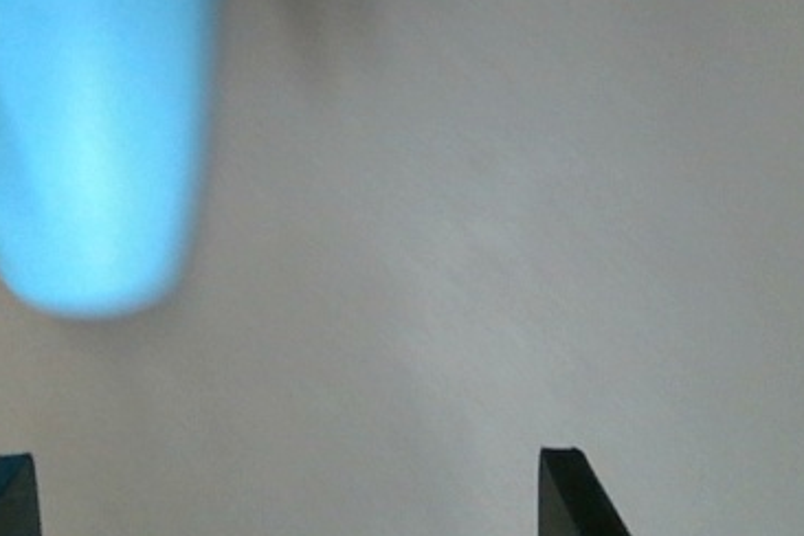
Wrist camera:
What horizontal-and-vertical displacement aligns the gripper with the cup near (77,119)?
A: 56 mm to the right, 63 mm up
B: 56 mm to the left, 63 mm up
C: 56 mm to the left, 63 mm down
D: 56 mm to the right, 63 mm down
B
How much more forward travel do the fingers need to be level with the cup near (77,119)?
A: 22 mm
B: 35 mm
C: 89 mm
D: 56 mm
D
